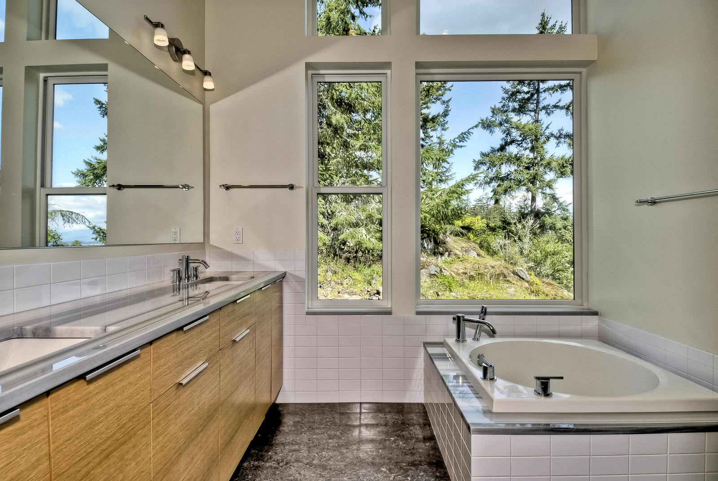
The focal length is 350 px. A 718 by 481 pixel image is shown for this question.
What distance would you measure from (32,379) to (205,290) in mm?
972

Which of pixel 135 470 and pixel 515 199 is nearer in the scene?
pixel 135 470

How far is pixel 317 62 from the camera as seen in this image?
91.5 inches

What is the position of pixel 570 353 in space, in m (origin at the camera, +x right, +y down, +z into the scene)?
(1.22, 0.66, 2.02)

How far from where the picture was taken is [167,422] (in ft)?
3.12

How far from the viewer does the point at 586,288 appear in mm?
2391

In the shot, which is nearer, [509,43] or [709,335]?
[709,335]

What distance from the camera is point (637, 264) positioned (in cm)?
191

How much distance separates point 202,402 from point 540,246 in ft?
7.34

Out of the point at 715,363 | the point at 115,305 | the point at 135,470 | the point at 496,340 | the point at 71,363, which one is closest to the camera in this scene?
the point at 71,363

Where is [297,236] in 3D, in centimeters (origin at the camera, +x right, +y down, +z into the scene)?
(-41, -3, 234)

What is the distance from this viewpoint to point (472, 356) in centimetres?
190

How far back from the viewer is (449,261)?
2.44m

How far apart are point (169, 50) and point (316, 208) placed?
4.05 ft

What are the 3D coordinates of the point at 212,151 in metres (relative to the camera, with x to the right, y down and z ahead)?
(-0.99, -0.60, 2.36)

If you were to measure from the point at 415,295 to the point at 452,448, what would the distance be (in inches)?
39.8

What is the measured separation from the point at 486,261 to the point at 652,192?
3.20 feet

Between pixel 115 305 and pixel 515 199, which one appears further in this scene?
pixel 515 199

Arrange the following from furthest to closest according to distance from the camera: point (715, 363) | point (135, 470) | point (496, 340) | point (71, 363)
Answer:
point (496, 340), point (715, 363), point (135, 470), point (71, 363)

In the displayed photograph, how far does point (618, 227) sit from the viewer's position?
2.07m

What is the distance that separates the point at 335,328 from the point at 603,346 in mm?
1581

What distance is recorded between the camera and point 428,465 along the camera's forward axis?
1.69 meters

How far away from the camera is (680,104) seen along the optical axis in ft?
5.36
